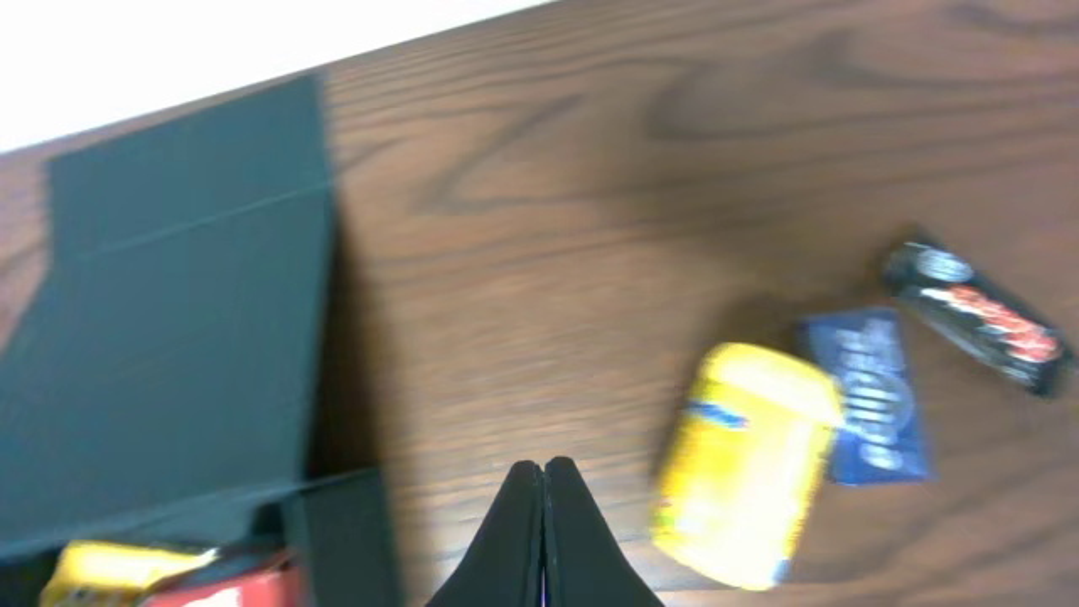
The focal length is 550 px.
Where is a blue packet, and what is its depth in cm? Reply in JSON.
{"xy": [865, 392], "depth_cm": 24.3}
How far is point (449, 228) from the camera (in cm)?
31.2
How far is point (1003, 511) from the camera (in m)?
0.248
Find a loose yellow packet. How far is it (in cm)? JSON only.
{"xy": [746, 459], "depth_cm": 21.8}
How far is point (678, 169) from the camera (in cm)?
29.7
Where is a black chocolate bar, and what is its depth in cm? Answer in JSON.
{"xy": [978, 316], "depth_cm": 24.6}
